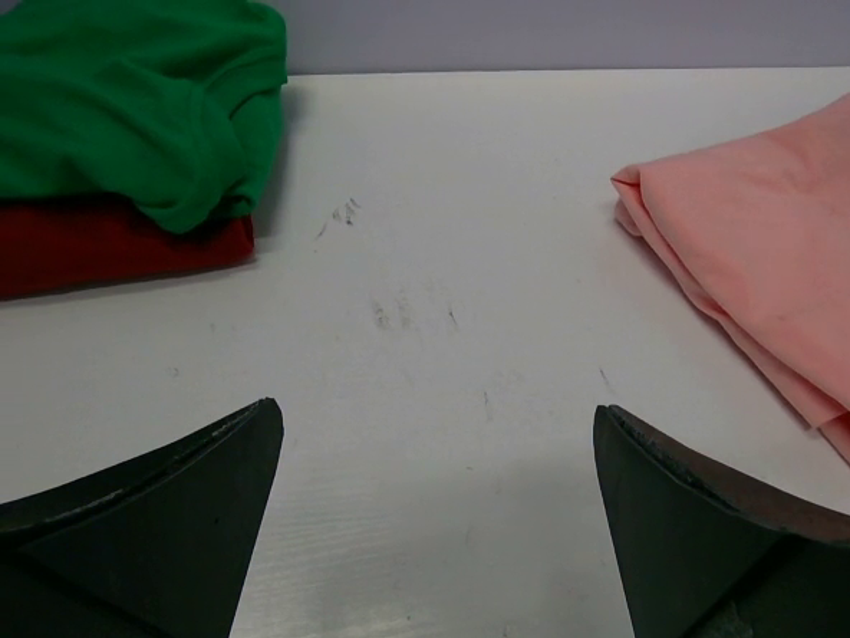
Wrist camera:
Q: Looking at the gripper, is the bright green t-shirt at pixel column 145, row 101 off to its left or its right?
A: left
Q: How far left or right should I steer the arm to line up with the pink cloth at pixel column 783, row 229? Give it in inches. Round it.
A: right 8 inches
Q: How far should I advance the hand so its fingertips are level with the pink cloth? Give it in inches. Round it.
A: 7 inches
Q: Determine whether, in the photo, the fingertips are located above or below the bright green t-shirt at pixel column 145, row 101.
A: below
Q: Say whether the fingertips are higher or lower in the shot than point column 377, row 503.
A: higher
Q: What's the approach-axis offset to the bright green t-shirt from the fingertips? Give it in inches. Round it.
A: 8 inches
